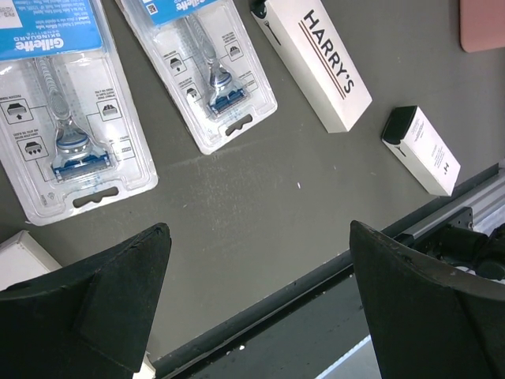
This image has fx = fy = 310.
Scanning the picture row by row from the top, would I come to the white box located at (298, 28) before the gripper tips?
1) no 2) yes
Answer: 2) yes
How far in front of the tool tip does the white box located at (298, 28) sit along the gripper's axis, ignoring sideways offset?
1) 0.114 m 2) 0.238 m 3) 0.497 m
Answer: 2) 0.238 m
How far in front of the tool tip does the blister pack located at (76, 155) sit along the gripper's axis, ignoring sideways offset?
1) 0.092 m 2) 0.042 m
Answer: 1) 0.092 m
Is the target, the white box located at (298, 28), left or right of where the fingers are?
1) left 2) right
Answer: 2) right
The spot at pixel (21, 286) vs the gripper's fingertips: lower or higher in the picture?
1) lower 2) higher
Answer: 1) lower
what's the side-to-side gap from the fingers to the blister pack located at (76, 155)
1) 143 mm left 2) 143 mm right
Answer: 1) 143 mm left
